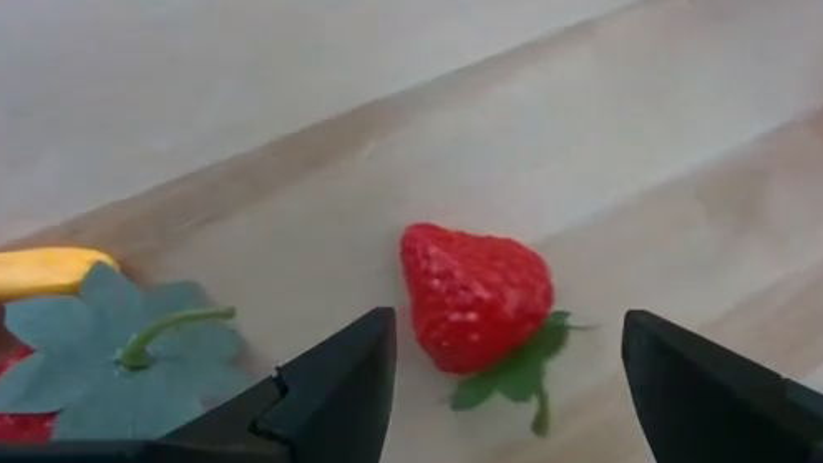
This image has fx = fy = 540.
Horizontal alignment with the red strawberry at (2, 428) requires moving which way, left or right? Left.
